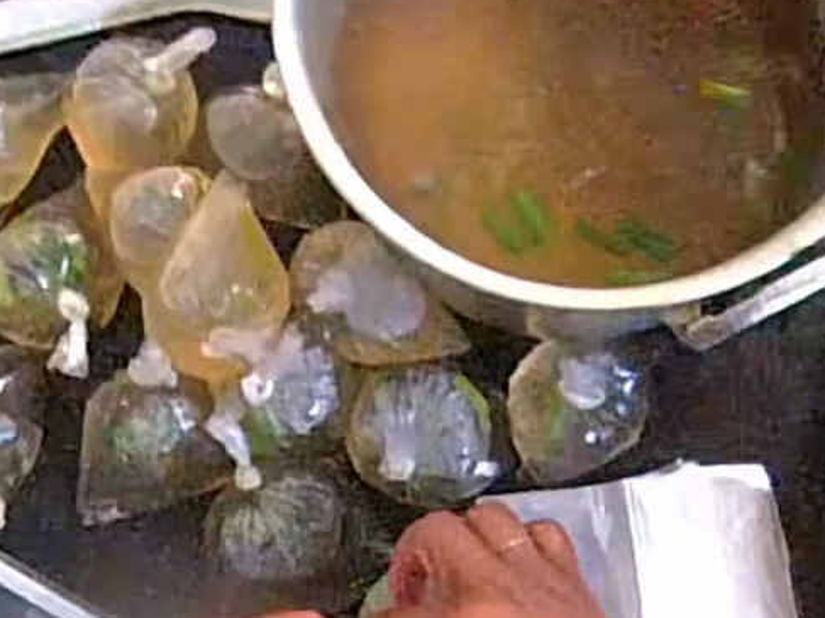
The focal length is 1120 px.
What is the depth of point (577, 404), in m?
0.523
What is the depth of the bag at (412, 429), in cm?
55.3
